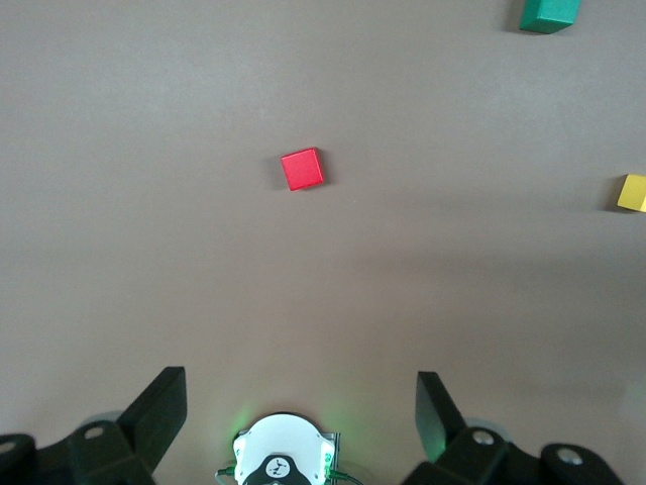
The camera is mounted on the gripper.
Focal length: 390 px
The three-part move needed to put the fingertips on the red block is 2.5 cm left, 14.0 cm up and 39.6 cm forward.
